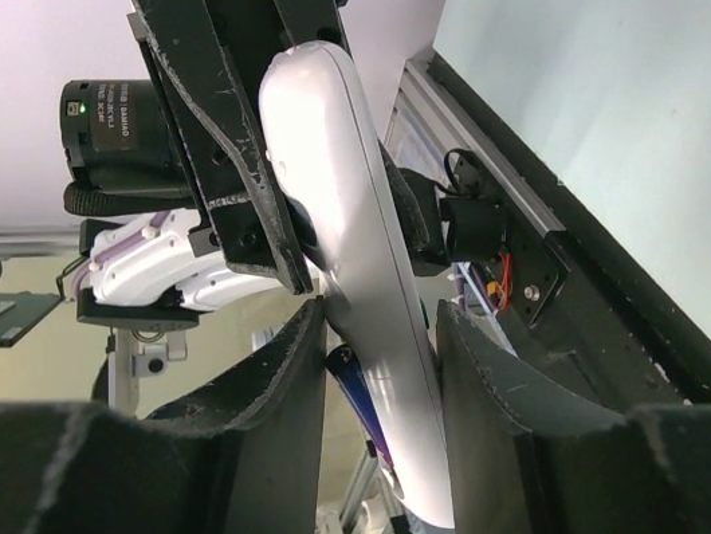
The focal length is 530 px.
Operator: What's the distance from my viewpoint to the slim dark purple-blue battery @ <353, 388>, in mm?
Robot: That's 141 millimeters.
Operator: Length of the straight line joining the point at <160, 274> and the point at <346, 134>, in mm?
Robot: Roughly 358 millimeters.
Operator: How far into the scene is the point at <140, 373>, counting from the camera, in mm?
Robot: It's roughly 865 millimeters from the lens.
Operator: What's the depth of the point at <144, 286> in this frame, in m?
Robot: It's about 0.451 meters away.
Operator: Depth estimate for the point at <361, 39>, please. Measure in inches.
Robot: About 26.0 inches.
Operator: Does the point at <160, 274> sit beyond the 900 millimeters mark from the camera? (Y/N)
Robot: N.
